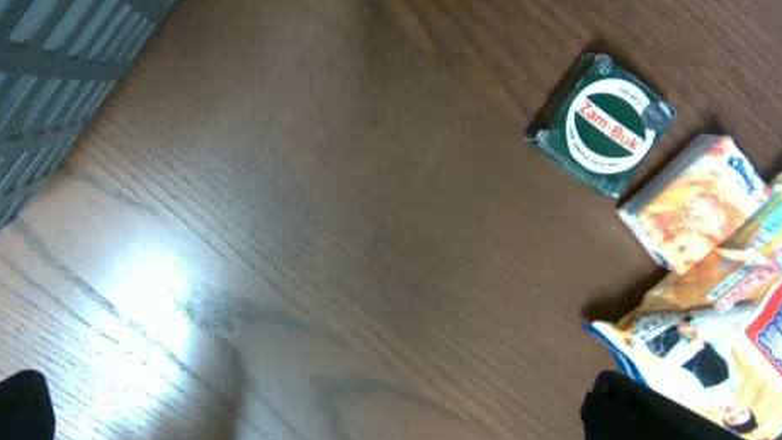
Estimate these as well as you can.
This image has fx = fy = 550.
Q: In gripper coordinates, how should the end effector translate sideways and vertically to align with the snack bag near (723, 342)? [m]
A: Move 0.244 metres right and 0.141 metres down.
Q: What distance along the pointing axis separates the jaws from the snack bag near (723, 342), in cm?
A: Around 18.7 centimetres forward.
